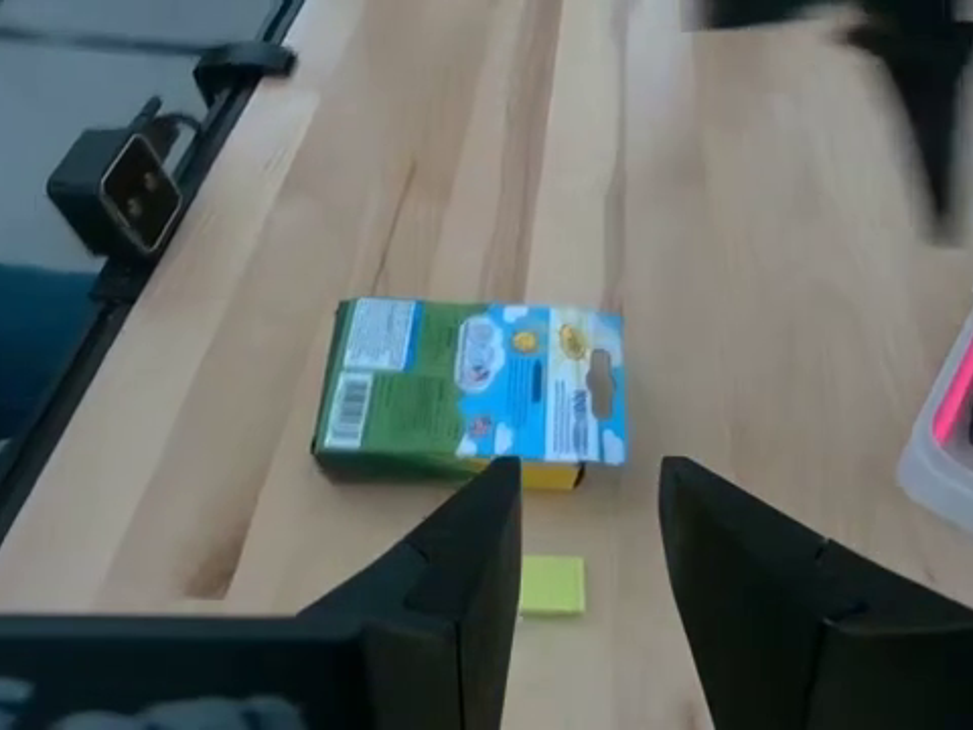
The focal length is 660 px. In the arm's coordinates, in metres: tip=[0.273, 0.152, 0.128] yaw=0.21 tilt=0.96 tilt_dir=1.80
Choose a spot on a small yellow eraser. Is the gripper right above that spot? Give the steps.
Small yellow eraser: pixel (552, 591)
Going straight down, the gripper lands at: (565, 656)
Error right in the picture ≈ -0.003 m
Error up in the picture ≈ 0.022 m
Picture right, in the arm's axes = (cos(yaw), sin(yaw)) = (cos(0.21), sin(0.21)) = (0.978, 0.208)
Picture up, in the arm's axes = (-sin(yaw), cos(yaw)) = (-0.208, 0.978)
Move = error right × picture right + error up × picture up = -0.003 × (0.978, 0.208) + 0.022 × (-0.208, 0.978) = (-0.008, 0.021) m
Goal = tip + move = (0.273, 0.152) + (-0.008, 0.021) = (0.265, 0.173) m
Distance to move = √((-0.008)² + 0.021²) = 0.022 m
Lined up (within 0.02 m)? 0.022 ≥ 0.02, so no
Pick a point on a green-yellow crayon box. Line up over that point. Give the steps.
Green-yellow crayon box: pixel (467, 384)
Going straight down, the gripper lands at: (565, 656)
Error right in the picture ≈ -0.035 m
Error up in the picture ≈ 0.093 m
Picture right, in the arm's axes = (cos(yaw), sin(yaw)) = (cos(0.21), sin(0.21)) = (0.978, 0.208)
Picture up, in the arm's axes = (-sin(yaw), cos(yaw)) = (-0.208, 0.978)
Move = error right × picture right + error up × picture up = -0.035 × (0.978, 0.208) + 0.093 × (-0.208, 0.978) = (-0.054, 0.084) m
Goal = tip + move = (0.273, 0.152) + (-0.054, 0.084) = (0.219, 0.236) m
Distance to move = √((-0.054)² + 0.084²) = 0.100 m
Lined up before moving (within 0.02 m)? 0.100 ≥ 0.02, so no
